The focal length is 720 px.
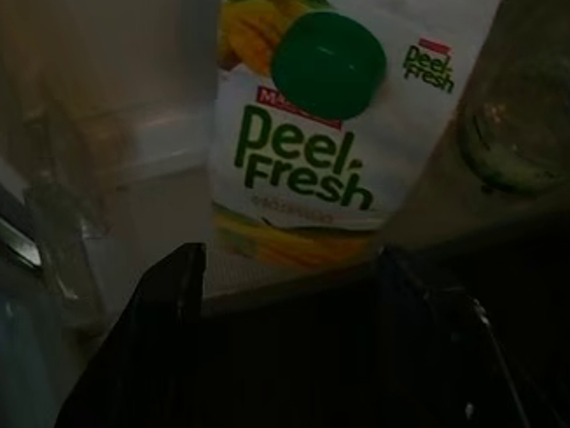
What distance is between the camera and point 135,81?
0.341m

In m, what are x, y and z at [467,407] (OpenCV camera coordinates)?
(0.019, 0.020, 0.077)

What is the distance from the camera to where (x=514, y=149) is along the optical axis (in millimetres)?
305

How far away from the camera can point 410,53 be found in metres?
0.180

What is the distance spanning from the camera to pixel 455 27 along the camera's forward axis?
0.173m

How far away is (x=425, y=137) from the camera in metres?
0.200

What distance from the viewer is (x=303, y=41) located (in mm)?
178

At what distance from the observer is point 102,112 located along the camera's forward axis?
14.06 inches

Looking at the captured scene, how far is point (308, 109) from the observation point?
0.195 m

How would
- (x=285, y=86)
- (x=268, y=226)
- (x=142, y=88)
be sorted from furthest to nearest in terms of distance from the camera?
(x=142, y=88), (x=268, y=226), (x=285, y=86)

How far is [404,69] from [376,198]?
5.2 centimetres

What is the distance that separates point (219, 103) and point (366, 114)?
41 millimetres

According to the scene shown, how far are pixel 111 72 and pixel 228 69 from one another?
6.18 inches

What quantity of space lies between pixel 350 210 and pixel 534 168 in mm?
114

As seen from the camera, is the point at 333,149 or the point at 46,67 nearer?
the point at 333,149

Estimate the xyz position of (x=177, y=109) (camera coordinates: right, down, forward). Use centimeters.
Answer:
(-5.6, -5.5, 36.6)

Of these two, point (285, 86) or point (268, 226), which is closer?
point (285, 86)

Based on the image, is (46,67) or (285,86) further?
(46,67)

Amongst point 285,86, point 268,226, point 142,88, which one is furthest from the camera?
point 142,88

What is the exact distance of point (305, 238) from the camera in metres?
0.254

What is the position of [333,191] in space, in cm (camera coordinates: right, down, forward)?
(1.5, -0.7, 22.4)

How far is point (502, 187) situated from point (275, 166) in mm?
157

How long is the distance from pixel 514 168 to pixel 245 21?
17.5 cm
